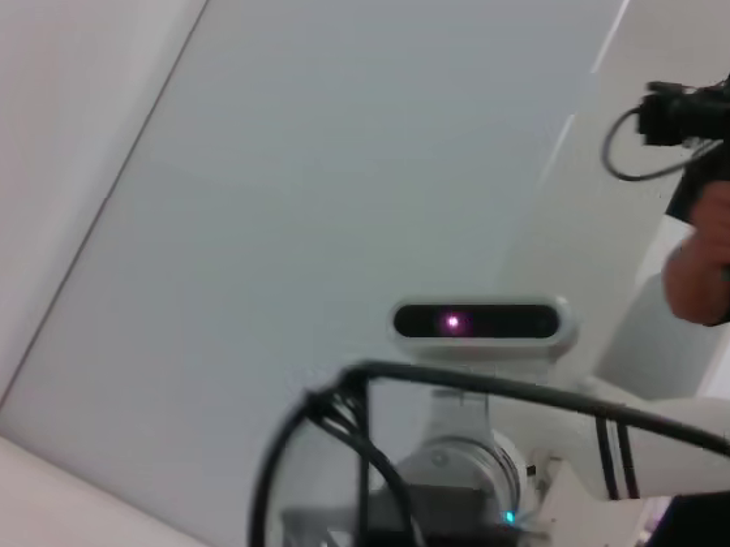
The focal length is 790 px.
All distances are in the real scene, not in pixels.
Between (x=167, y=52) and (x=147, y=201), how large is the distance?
0.495 feet

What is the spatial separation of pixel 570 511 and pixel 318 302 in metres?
1.17

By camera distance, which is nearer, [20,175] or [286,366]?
[20,175]

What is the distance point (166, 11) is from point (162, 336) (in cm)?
31.7

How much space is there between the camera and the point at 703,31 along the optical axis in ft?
5.27

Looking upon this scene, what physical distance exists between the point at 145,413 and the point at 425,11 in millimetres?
488

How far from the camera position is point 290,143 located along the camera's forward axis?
2.626ft

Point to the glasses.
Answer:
(498, 390)

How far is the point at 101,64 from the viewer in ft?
2.29

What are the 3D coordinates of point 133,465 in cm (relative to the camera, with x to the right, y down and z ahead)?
(-22.7, 18.9, 78.7)

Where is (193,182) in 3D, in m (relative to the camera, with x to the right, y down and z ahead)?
(-0.174, -0.092, 0.806)

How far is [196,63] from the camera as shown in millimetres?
816

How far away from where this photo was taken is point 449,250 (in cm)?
77.8

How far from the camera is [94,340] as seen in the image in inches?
31.41

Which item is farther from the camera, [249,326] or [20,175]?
[249,326]

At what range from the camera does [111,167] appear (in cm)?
79.6

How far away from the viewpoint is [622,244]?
1.53 meters

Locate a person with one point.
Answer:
[720, 240]
